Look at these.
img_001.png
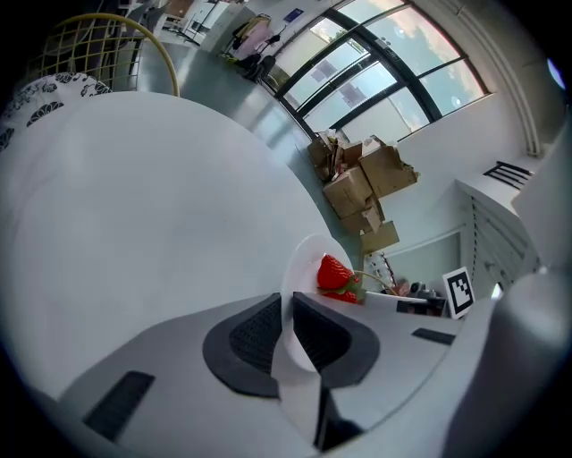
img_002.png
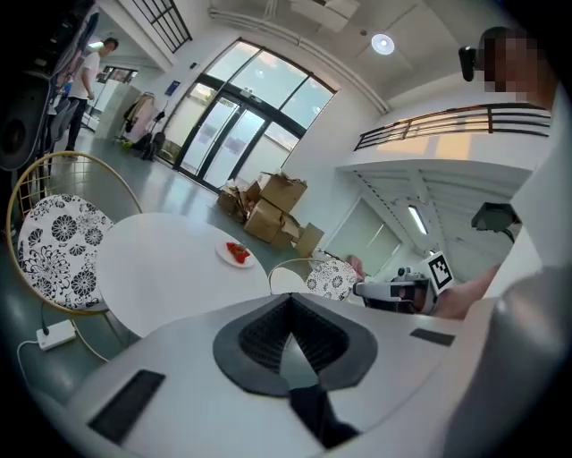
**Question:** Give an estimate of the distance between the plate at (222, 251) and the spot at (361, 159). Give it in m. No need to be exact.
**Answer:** 3.0 metres.

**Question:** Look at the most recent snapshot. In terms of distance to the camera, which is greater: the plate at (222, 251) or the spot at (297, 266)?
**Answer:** The spot at (297, 266).

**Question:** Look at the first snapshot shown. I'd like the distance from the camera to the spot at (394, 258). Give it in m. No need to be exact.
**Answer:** 3.0 metres.

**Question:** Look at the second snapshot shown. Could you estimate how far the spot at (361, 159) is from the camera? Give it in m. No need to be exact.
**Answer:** 2.4 metres.

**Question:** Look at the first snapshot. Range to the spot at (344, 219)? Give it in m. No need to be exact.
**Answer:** 2.1 metres.

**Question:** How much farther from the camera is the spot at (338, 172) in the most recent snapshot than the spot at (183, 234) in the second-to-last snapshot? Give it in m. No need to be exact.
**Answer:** 3.3 metres.

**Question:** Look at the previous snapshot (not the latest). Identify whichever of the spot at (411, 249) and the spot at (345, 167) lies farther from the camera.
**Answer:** The spot at (411, 249).

